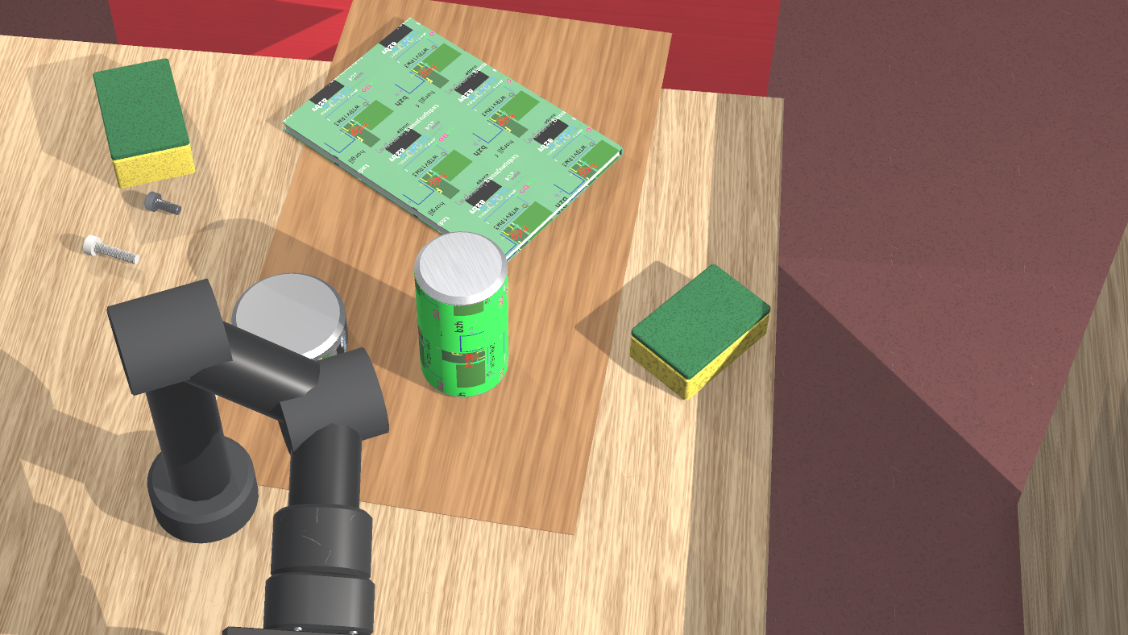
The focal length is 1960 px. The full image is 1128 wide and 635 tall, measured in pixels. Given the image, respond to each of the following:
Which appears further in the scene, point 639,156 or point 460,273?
point 639,156

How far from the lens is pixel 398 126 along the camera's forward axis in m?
1.608

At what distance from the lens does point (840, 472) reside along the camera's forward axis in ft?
7.086

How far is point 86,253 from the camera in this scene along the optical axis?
1.529m

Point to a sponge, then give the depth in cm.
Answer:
(143, 122), 156.4 cm

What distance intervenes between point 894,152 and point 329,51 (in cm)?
74.2

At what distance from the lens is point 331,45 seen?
6.962 ft

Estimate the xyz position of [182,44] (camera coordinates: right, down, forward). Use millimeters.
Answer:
(-417, -298, 2143)

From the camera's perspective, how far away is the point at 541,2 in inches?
80.36

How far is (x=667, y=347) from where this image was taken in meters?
1.450

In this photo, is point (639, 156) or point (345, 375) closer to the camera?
point (345, 375)

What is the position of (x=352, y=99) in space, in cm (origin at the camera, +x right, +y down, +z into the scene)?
(-17.5, -18.1, 162.5)

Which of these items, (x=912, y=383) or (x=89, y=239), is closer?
(x=89, y=239)

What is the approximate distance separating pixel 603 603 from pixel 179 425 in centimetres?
31.7

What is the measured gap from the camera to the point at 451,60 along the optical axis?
65.11 inches

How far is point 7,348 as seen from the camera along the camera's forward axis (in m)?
1.480

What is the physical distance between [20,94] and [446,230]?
391 millimetres

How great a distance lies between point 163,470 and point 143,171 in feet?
0.979
